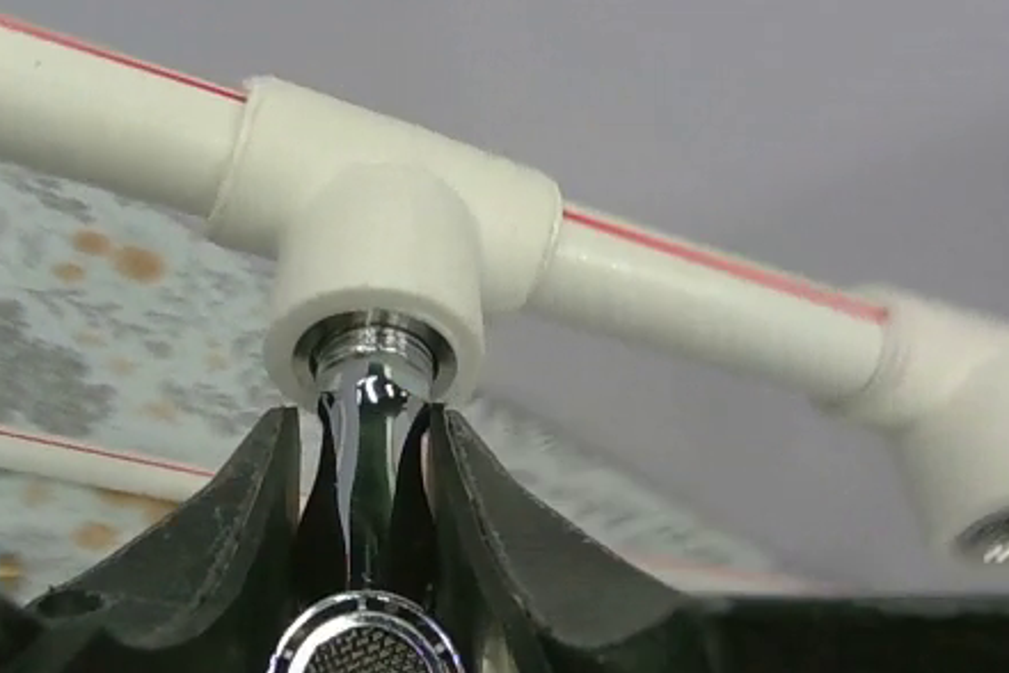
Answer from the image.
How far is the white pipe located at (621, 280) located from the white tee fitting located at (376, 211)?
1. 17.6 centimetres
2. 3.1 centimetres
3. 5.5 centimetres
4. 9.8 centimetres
3
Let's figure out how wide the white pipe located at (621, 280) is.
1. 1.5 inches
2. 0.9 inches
2
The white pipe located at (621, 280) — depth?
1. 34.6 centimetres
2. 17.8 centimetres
2
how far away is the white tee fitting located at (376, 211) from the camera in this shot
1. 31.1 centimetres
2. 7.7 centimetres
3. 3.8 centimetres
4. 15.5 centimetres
4
